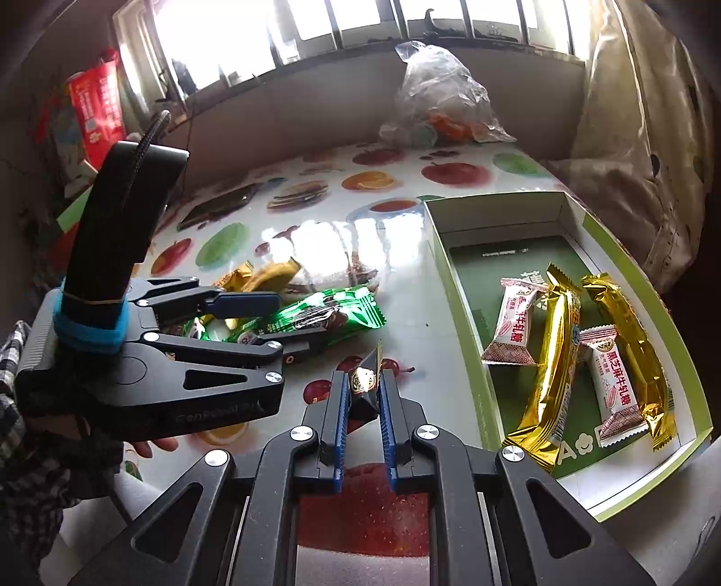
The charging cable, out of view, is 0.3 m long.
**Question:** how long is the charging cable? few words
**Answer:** 0.3 m

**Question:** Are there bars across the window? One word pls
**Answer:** Yes

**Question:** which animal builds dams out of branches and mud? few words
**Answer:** The beaver

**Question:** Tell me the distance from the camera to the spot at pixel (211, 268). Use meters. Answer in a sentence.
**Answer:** Relative to the camera, the spot at pixel (211, 268) sits at a depth of 0.299 metres.

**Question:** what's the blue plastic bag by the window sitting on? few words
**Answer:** It's clear, not blue; on the table

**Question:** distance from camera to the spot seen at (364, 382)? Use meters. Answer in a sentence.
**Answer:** The spot seen at (364, 382) appears at a camera distance of 0.115 metres.

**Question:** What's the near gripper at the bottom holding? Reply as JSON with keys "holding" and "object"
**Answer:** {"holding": true, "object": "small dark wrapped item with a gold emblem"}

